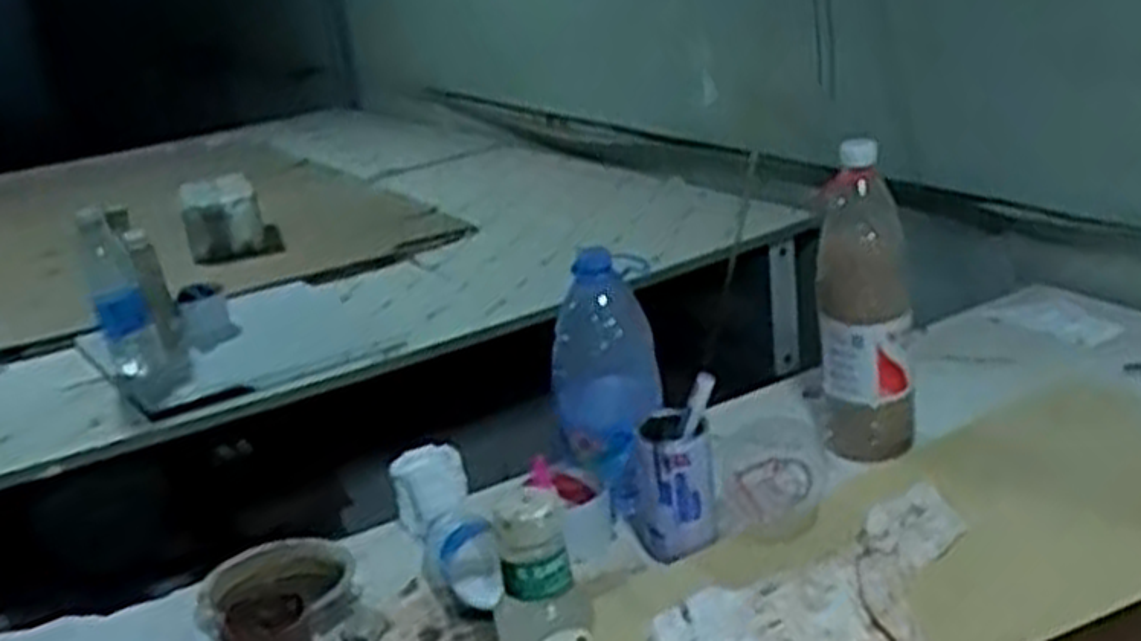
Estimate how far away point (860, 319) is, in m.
1.108
